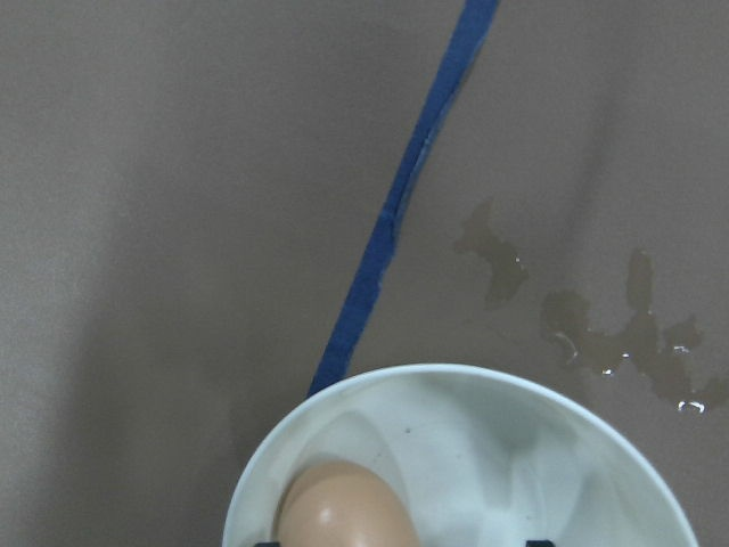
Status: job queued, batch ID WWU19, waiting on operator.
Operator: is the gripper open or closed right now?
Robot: It looks open, with the two fingertips well apart at the bottom edge.
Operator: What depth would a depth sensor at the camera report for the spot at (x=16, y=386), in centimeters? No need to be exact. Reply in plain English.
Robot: Depth: 21 centimeters.
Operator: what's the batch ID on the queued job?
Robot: The batch ID is WWU19.
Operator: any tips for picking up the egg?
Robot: Grip gently, the shell can crack.
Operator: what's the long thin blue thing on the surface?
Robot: A strip of blue tape.
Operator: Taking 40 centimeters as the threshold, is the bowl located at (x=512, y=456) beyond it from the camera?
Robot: No.
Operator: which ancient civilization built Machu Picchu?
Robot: Machu Picchu was built by the Inca in the 15th century.
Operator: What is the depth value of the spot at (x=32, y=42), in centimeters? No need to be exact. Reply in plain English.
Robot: About 20 centimeters from the camera.
